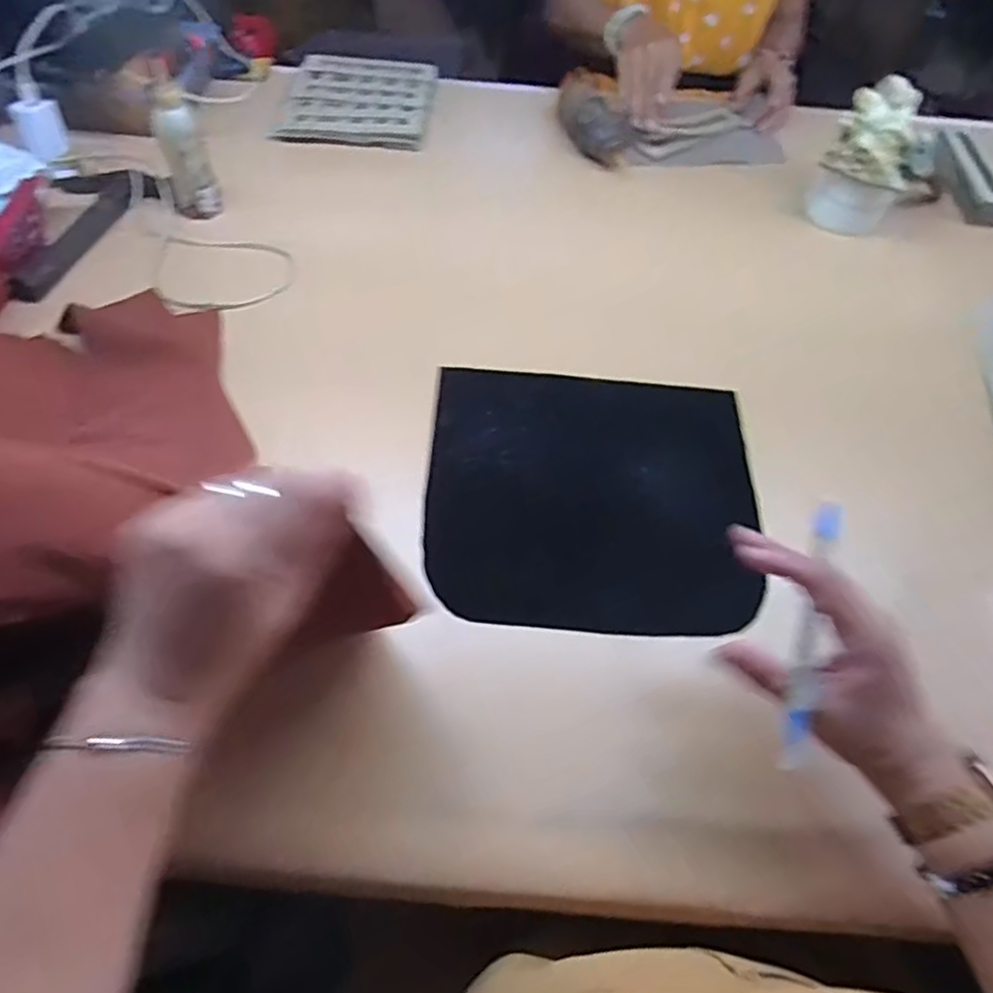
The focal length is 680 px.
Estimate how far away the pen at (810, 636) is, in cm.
37.6
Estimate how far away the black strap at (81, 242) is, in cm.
67.1
